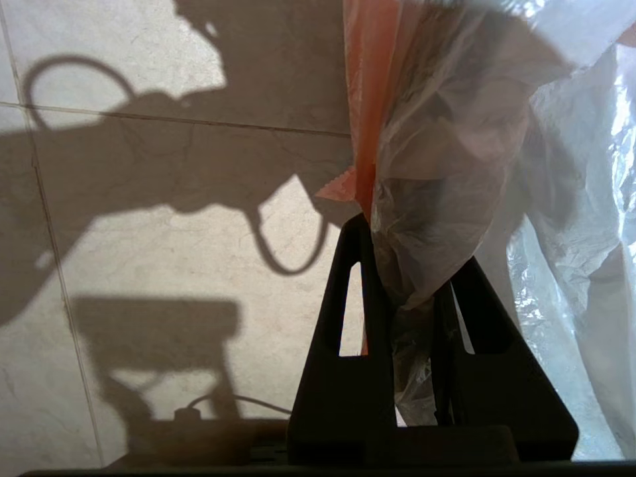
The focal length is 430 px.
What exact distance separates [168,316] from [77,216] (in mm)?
122

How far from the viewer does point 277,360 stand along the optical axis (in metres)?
0.471

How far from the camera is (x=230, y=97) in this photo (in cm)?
34.7

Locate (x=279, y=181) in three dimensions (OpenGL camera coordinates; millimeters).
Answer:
(-33, 49, -380)

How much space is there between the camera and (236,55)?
0.334m

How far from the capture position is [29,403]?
476 millimetres

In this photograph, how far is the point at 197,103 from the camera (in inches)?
13.68

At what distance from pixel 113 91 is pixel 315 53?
15.5 cm

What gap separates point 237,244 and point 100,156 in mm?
131

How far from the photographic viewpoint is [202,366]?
1.532ft

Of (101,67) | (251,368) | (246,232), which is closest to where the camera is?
(101,67)

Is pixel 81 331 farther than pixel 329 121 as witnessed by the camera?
Yes

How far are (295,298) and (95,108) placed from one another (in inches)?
9.26

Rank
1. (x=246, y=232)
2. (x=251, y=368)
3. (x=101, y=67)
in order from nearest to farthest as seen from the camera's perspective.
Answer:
(x=101, y=67)
(x=246, y=232)
(x=251, y=368)

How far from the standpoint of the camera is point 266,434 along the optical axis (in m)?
0.519

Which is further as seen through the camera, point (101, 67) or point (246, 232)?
point (246, 232)

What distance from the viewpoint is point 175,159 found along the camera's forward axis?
14.42 inches

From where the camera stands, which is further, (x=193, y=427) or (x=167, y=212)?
(x=193, y=427)

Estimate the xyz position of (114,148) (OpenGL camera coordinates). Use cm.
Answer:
(-16.2, 7.2, -36.0)

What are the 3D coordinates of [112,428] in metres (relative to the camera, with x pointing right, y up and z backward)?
(-0.228, -0.212, -0.498)

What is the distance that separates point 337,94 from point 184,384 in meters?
0.341

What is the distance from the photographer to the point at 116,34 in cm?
32.5

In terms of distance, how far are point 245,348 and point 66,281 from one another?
177 mm
